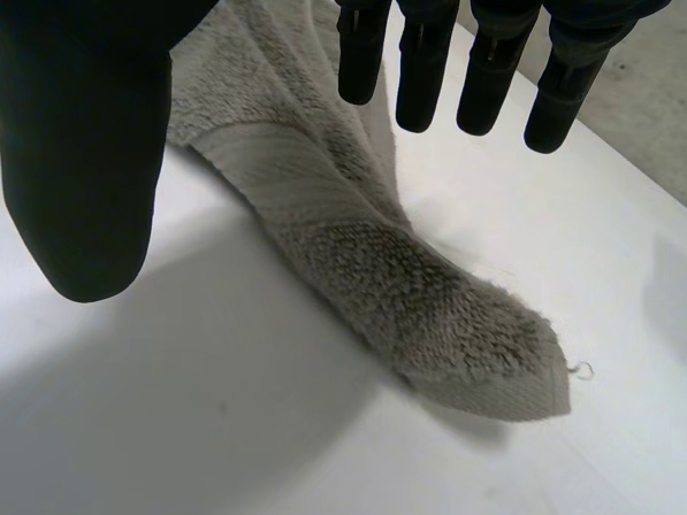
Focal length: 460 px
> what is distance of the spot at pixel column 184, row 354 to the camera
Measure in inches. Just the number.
5.2
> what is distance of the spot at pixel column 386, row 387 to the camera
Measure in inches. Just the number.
6.2
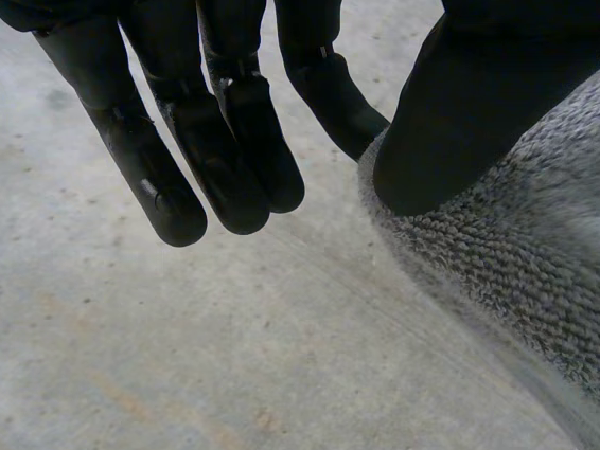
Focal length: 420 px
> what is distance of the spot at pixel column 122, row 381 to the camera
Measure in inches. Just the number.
23.5
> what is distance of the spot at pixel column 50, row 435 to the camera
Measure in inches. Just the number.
22.2
